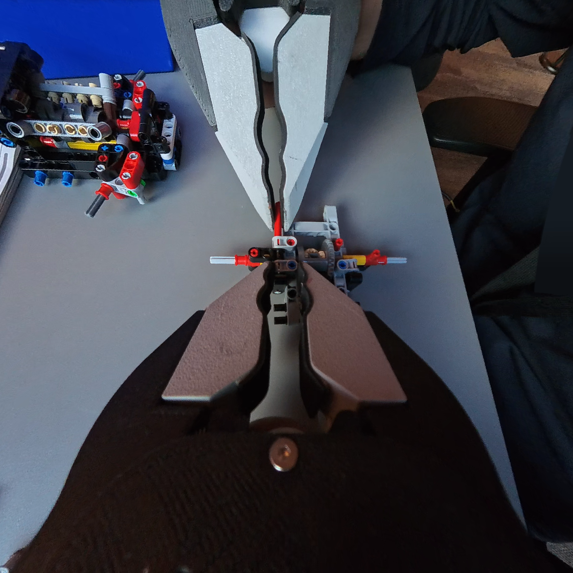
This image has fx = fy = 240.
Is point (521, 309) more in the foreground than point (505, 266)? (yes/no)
Yes

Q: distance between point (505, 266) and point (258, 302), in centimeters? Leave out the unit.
21.2

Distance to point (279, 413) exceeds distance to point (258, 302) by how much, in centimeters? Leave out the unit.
4.5

